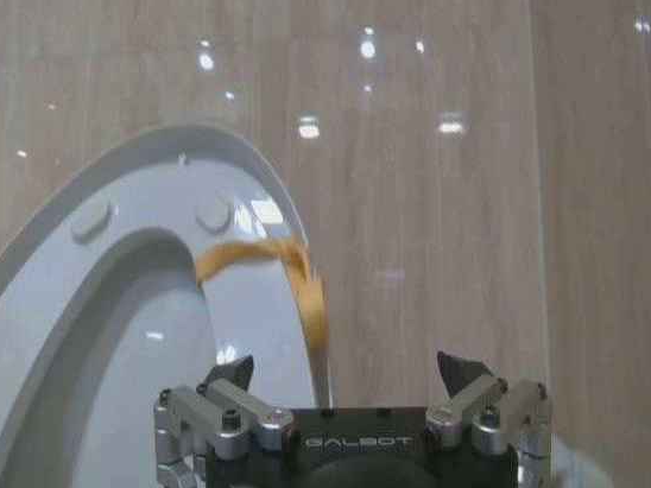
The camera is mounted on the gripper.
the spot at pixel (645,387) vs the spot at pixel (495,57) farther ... spot at pixel (495,57)
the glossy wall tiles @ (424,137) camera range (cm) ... 60.9
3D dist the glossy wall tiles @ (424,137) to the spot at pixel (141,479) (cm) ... 50.5
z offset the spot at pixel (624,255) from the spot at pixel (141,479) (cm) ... 5.6
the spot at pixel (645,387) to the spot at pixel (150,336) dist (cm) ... 49.1
